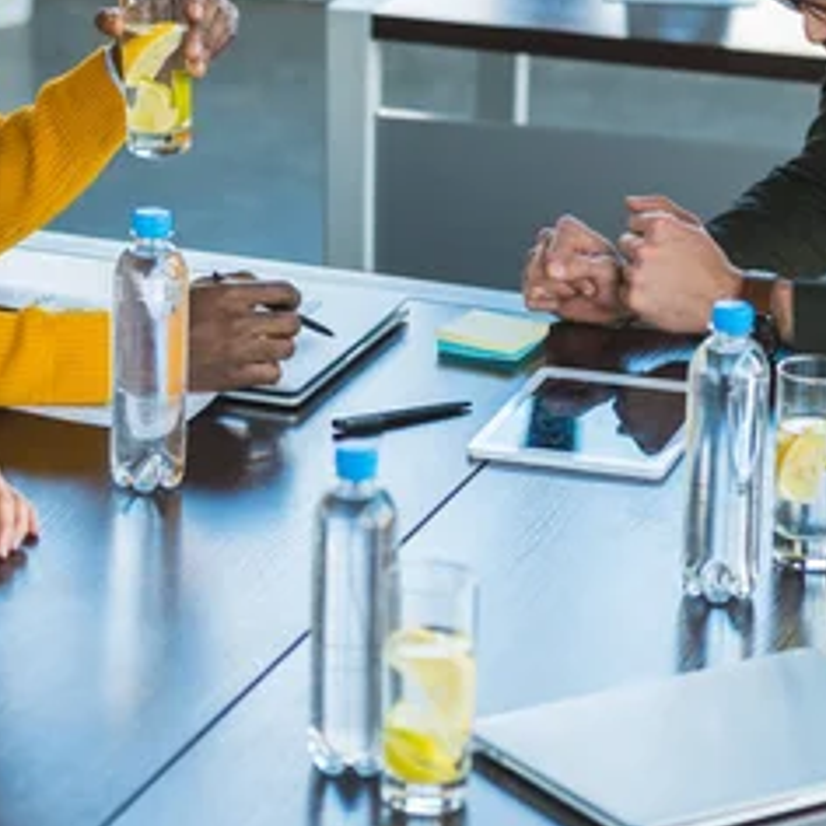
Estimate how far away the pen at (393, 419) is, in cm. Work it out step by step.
Edge pixels: (331, 430), (472, 408)
True size parallel to the image plane: about 10.7 cm
Size in the image = sqrt((472 - 331)^2 + (430 - 408)^2) = 143 px
Focal length: about 3020 px
Distance from the camera = focal length * true size / size in the image = 3020 * 10.7 / 143 = 226.0 cm
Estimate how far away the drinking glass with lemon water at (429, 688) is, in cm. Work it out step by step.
Edge pixels: (435, 557), (424, 818)
True size parallel to the image plane: about 13.9 cm
Size in the image = sqrt((435 - 424)^2 + (818 - 557)^2) = 261 px
Distance from the camera = focal length * true size / size in the image = 3020 * 13.9 / 261 = 160.8 cm
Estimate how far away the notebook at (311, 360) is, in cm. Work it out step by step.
Edge pixels: (235, 403), (373, 292)
True size parallel to the image plane: about 14.2 cm
Size in the image = sqrt((373 - 235)^2 + (403 - 292)^2) = 177 px
Distance from the camera = focal length * true size / size in the image = 3020 * 14.2 / 177 = 242.3 cm
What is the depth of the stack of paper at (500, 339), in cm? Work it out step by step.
Edge pixels: (436, 331), (543, 345)
True size parallel to the image plane: about 8.8 cm
Size in the image = sqrt((543 - 436)^2 + (345 - 331)^2) = 108 px
Distance from the camera = focal length * true size / size in the image = 3020 * 8.8 / 108 = 246.1 cm
